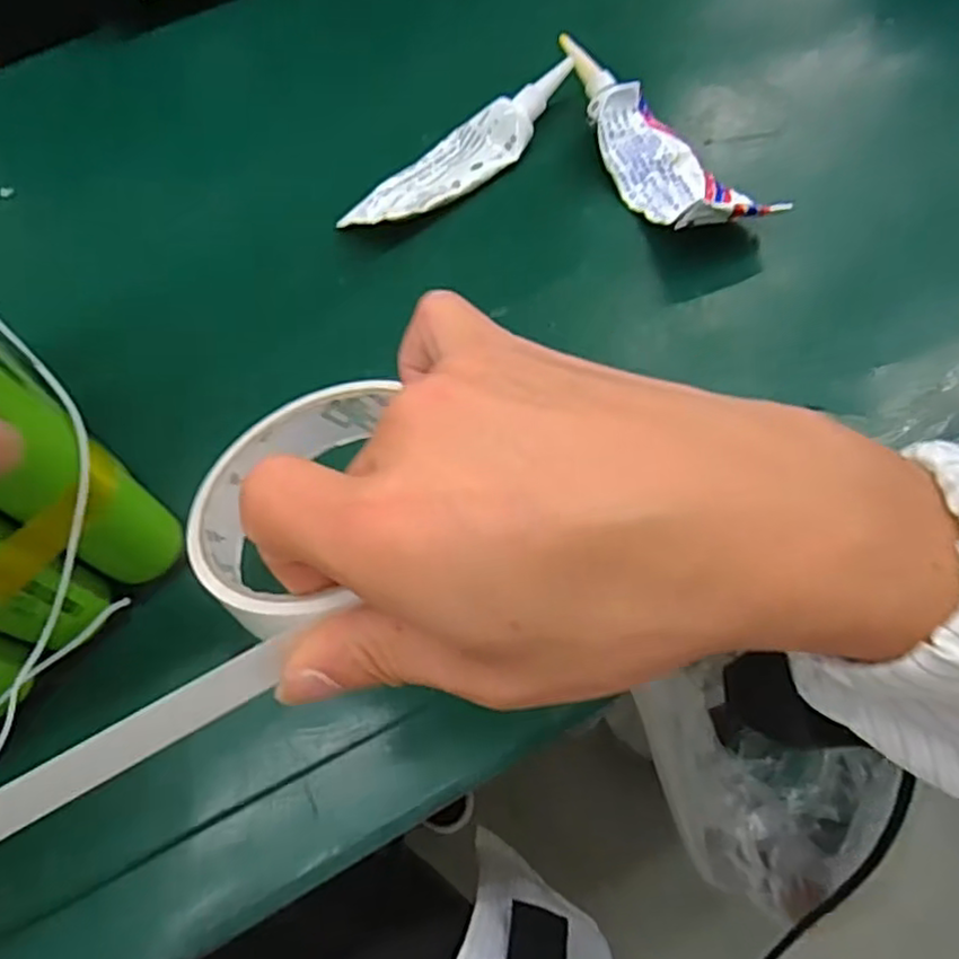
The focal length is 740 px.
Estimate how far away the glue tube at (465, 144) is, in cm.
37.7
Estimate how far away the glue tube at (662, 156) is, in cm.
36.7
